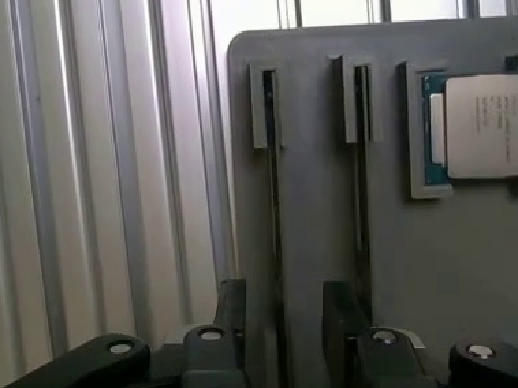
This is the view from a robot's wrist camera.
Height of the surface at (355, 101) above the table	28 millimetres
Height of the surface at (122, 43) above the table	0 millimetres
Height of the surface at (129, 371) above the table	147 millimetres
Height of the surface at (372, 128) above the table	32 millimetres
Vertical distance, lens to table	245 millimetres
